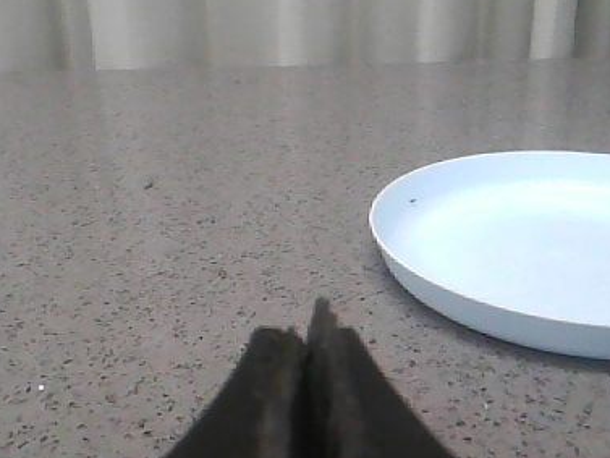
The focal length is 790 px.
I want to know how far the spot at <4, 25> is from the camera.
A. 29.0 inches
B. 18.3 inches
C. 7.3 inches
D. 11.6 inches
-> A.
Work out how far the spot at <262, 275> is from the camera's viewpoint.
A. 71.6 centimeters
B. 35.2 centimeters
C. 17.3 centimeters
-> B.
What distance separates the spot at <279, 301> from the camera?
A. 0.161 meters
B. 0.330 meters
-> B.
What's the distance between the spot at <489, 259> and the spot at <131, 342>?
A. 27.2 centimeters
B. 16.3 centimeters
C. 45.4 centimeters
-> B.
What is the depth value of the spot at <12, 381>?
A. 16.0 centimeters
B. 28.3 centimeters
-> B.
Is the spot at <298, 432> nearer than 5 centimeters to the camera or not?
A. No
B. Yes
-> A.
